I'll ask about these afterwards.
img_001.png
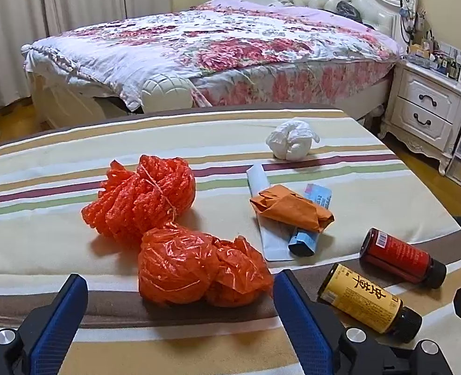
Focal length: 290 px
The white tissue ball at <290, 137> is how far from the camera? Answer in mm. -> 267 mm
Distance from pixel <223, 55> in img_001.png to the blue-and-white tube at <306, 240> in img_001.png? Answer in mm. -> 566 mm
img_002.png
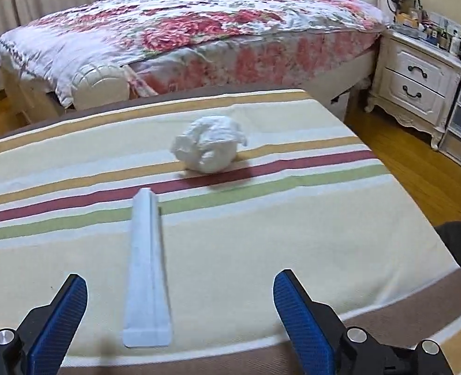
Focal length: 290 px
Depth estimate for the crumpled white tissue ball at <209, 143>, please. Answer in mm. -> 184 mm
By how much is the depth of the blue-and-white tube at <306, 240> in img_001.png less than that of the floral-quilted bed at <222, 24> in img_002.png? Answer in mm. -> 424 mm
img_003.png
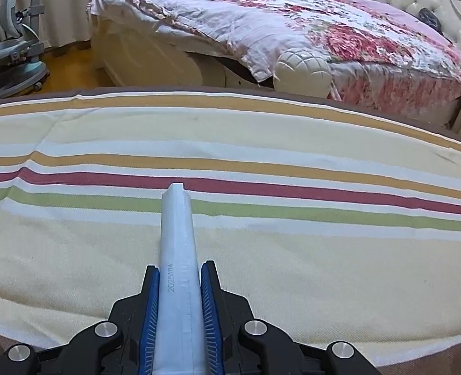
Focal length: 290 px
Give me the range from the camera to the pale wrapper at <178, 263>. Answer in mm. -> 115 mm
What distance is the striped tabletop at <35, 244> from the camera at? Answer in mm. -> 134 mm
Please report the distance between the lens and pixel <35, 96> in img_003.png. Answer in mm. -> 259 mm
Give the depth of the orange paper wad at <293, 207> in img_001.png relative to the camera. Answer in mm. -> 192 mm
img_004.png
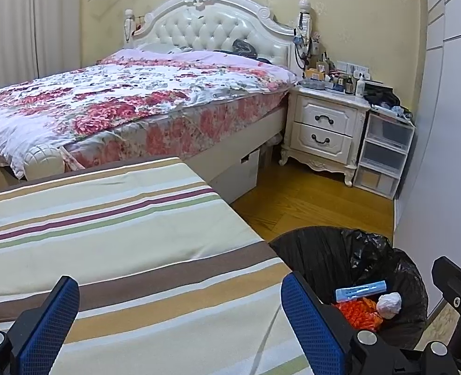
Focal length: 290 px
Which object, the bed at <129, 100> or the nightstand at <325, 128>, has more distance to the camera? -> The nightstand
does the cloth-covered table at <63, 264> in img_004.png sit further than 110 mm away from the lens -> Yes
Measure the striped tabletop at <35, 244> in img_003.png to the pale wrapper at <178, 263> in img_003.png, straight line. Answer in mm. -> 92 mm
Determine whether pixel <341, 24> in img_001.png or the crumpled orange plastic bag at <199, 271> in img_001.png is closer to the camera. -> The crumpled orange plastic bag at <199, 271> in img_001.png
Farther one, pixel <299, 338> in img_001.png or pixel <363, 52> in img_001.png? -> Pixel <363, 52> in img_001.png
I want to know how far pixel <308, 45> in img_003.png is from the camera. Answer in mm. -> 459 mm
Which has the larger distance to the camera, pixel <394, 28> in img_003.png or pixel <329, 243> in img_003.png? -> Pixel <394, 28> in img_003.png
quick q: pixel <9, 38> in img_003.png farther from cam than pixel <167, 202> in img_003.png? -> Yes
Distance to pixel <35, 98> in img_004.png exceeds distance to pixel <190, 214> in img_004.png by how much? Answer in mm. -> 605 mm
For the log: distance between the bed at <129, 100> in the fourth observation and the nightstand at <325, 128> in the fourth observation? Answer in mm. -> 1304 mm
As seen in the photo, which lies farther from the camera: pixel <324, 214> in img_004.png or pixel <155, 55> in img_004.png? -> Pixel <155, 55> in img_004.png
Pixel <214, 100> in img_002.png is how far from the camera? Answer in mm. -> 289 mm
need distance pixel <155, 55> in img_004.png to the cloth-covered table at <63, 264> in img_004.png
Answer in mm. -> 2194 mm
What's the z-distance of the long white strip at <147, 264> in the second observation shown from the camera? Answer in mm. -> 141 mm
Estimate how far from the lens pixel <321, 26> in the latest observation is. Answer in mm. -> 1859 mm
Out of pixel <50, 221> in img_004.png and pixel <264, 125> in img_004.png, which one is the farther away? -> Pixel <264, 125> in img_004.png
